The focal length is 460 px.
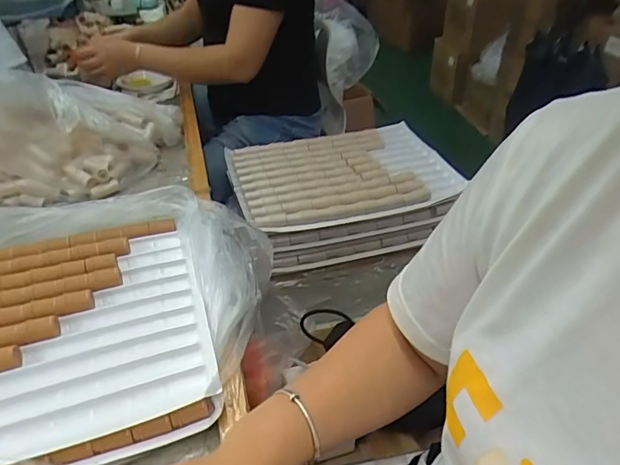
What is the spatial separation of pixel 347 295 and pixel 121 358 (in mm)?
588

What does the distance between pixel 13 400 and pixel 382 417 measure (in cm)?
34.2

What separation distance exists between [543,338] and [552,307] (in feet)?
0.05

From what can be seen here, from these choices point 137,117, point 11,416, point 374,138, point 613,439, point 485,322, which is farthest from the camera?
point 374,138

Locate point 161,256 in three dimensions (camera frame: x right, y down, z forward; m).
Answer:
(-0.195, 0.031, 0.598)

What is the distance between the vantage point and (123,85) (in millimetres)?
1106

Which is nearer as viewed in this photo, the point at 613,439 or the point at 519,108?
the point at 613,439

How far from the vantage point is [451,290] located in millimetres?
301

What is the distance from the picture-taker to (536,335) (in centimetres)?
22.5

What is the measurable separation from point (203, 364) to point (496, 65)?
2187 millimetres

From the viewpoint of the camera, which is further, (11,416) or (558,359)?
(11,416)

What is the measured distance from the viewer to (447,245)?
12.22 inches

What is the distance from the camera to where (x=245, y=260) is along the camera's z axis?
1.903 ft

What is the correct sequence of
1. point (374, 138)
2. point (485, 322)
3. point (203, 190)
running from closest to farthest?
point (485, 322) < point (203, 190) < point (374, 138)

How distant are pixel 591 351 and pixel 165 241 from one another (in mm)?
530

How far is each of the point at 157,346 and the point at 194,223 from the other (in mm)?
183

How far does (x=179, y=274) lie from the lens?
56.5cm

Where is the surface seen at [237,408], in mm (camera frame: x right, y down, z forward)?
(-69, 166, 432)

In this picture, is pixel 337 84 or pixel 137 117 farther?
pixel 337 84

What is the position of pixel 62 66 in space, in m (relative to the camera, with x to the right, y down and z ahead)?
(-0.645, -0.433, 1.191)

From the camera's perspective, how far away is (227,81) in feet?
3.50

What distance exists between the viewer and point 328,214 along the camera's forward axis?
2.755ft

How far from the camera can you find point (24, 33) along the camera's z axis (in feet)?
3.33
